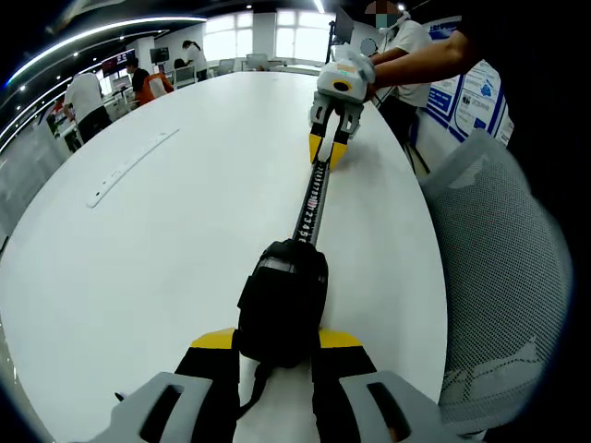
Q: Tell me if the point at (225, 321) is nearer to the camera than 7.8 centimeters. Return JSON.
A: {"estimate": false}
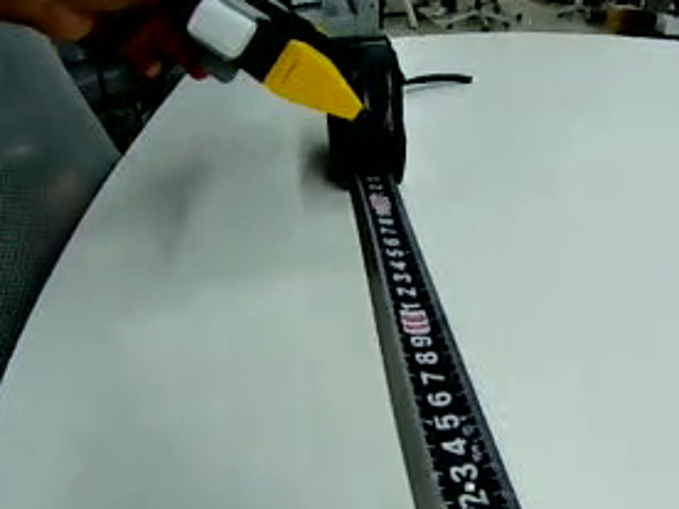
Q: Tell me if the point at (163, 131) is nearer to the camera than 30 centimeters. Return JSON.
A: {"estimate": false}
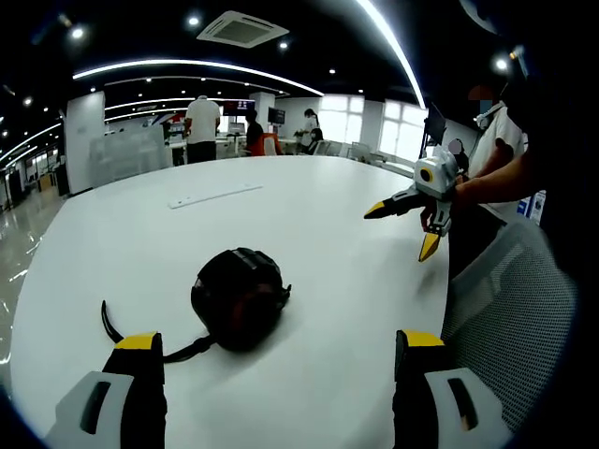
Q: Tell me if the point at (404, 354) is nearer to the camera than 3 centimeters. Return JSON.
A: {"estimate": false}
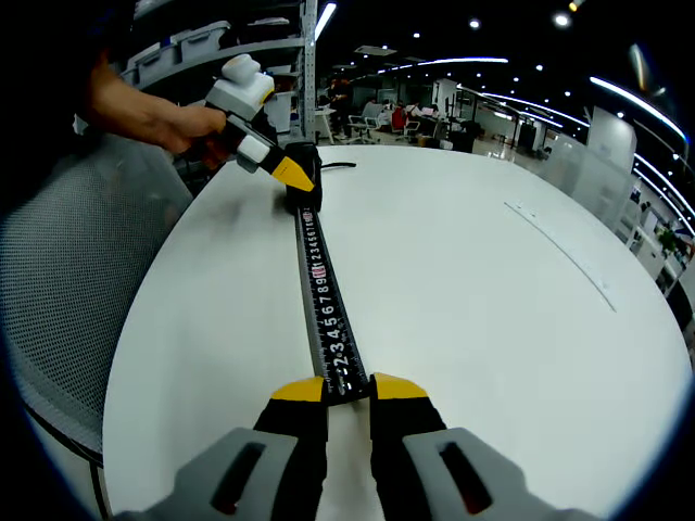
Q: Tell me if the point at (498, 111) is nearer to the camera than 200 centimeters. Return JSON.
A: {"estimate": false}
